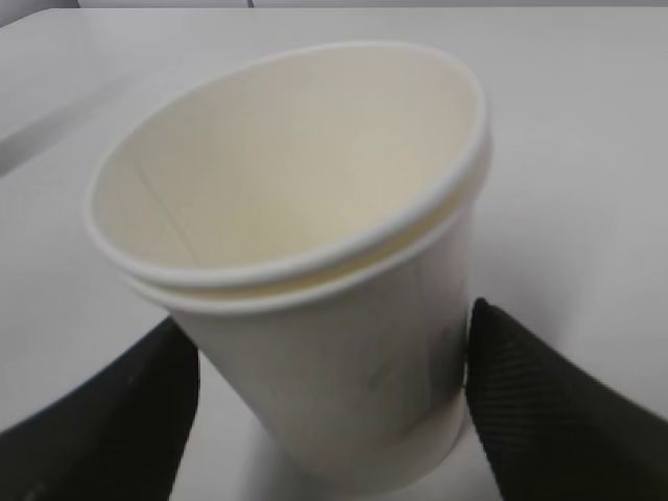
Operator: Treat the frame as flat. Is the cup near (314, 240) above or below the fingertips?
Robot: Above.
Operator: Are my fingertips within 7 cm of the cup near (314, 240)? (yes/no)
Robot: Yes.
